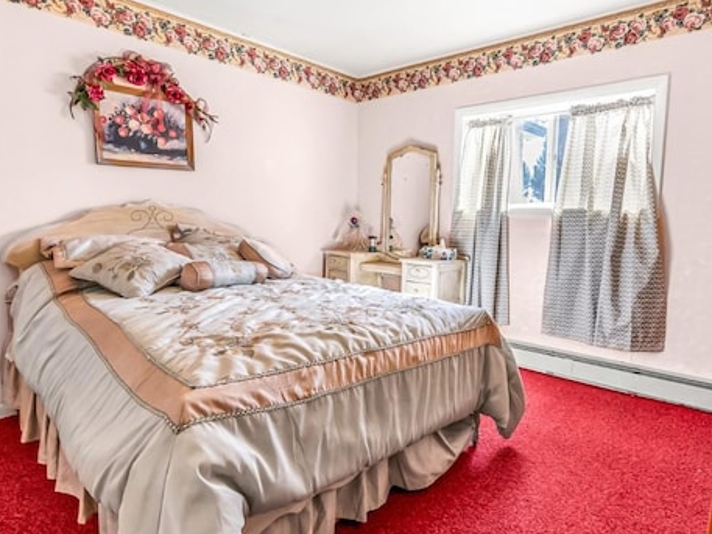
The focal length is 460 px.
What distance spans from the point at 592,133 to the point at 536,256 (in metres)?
0.93

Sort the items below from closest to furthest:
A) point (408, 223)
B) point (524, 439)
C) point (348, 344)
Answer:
point (348, 344) → point (524, 439) → point (408, 223)

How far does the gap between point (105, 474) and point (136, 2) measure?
2.90 meters

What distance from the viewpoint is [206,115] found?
3.42 meters

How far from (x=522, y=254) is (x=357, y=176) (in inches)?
73.1

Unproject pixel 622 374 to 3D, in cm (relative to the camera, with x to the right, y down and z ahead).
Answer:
(176, 71, 288)

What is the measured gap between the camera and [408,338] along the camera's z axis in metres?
1.80

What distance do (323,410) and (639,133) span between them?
261 centimetres

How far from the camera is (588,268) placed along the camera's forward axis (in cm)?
294

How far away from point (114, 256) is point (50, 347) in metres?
0.62

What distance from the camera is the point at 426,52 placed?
3.64 meters

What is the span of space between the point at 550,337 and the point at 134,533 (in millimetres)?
2858

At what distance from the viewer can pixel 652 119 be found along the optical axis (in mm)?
2683

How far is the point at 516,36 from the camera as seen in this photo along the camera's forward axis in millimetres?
3232

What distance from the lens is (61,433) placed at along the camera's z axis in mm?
1611

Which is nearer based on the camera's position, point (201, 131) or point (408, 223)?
point (201, 131)

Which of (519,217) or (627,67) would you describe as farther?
(519,217)

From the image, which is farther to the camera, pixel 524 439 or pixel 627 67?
pixel 627 67

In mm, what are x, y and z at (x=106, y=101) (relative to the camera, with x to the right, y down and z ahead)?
(-1497, -1005, 2984)

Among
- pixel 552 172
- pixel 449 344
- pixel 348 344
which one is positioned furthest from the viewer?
pixel 552 172

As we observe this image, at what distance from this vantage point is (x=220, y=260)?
2.76m

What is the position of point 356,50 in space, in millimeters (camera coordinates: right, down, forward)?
(14, -1710, 3666)

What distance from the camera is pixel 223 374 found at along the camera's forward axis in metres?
1.34
